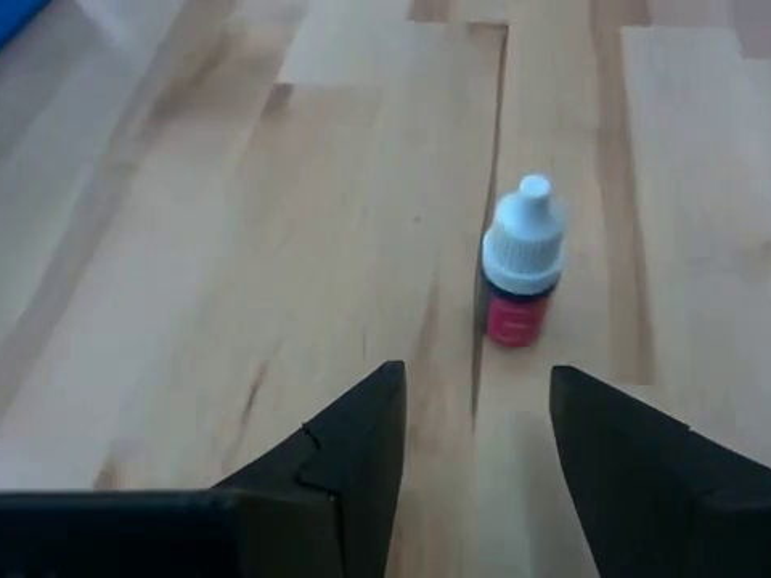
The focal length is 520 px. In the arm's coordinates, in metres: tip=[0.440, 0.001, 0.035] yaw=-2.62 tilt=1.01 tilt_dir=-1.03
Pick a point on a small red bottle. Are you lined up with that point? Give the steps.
Small red bottle: at (524, 264)
Where the gripper would land if lowered vertically: (477, 423)
Gap right in the image ≈ 0.009 m
Gap up in the image ≈ 0.020 m
Image right, in the arm's axes = (cos(yaw), sin(yaw)) = (cos(-2.62), sin(-2.62)) = (-0.867, -0.498)
Image up, in the arm's axes = (-sin(yaw), cos(yaw)) = (0.498, -0.867)
Move = gap right × image right + gap up × image up = 0.009 × (-0.867, -0.498) + 0.020 × (0.498, -0.867) = (0.002, -0.022) m
New position = tip + move = (0.440, 0.001) + (0.002, -0.022) = (0.442, -0.021) m
Length of the move = √(0.002² + (-0.022)²) = 0.022 m
Lined up (within 0.02 m)? 0.022 ≥ 0.02, so no
